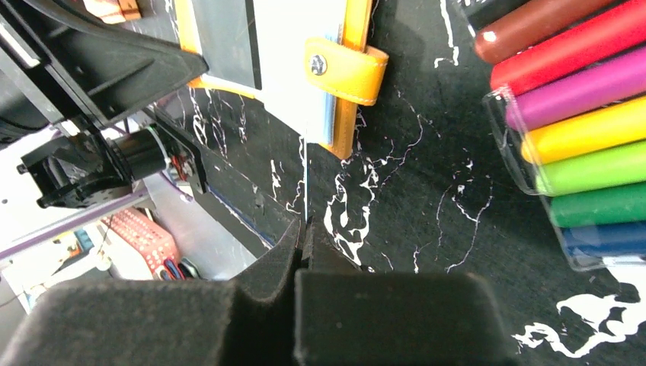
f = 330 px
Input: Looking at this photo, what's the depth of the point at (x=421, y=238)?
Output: ~18.7cm.
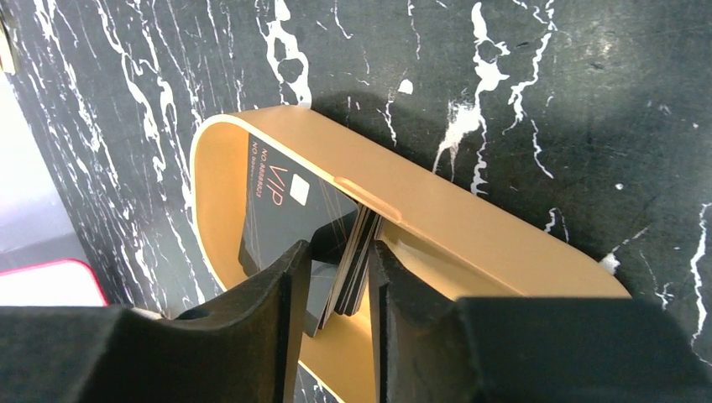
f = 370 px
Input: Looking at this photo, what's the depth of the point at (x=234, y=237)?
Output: ~19.2cm.
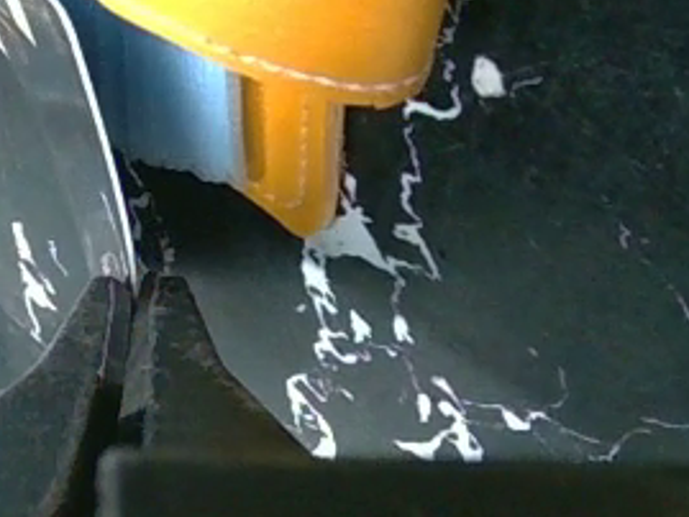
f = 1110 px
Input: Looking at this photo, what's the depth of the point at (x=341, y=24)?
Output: ~9.6cm.
